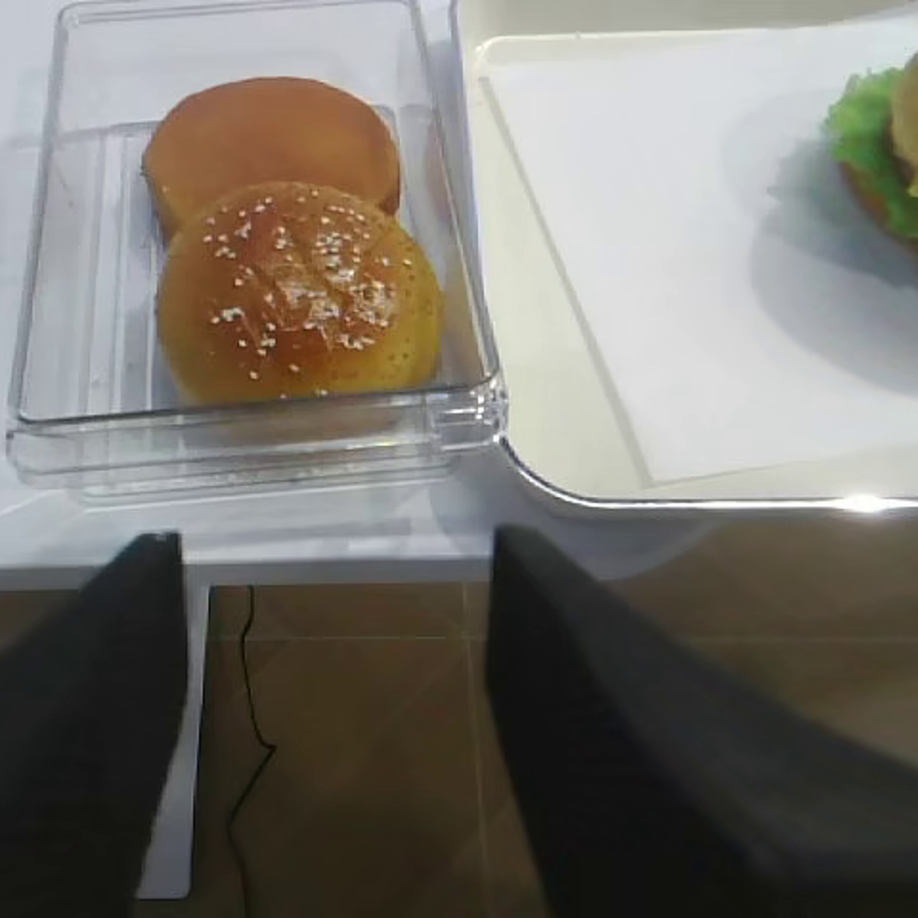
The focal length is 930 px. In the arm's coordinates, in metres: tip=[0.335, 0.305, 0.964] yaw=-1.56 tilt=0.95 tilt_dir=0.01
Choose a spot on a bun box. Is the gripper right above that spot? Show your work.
Bun box: pixel (77, 251)
Spot straight below the gripper: (326, 825)
Gap right in the picture ≈ -0.090 m
Gap up in the picture ≈ 0.198 m
Picture right, in the arm's axes = (cos(yaw), sin(yaw)) = (cos(-1.56), sin(-1.56)) = (0.011, -1.000)
Picture up, in the arm's axes = (-sin(yaw), cos(yaw)) = (1.000, 0.011)
Move = gap right · picture right + gap up · picture up = -0.090 · (0.011, -1.000) + 0.198 · (1.000, 0.011) = (0.197, 0.092) m
Goal = tip + move = (0.335, 0.305) + (0.197, 0.092) = (0.532, 0.397) m
Length of the move = √(0.197² + 0.092²) = 0.217 m
Lined up (within 0.02 m)? 0.217 ≥ 0.02, so no
